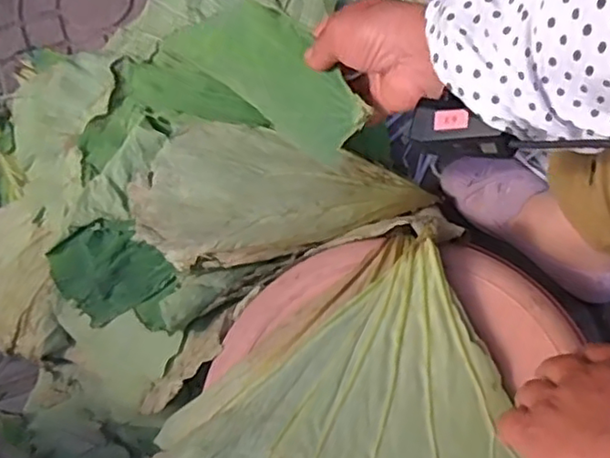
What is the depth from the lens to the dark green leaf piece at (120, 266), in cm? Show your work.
Opposite edges: (63, 298), (160, 252)
Real size parallel to the image plane ≈ 11.8 cm
Apparent size = √((160 − 63)² + (298 − 252)²) = 107 px
Focal length ≈ 620 px
Depth = focal length × real size ÷ apparent size = 620 × 11.8 ÷ 107 = 68.4 cm
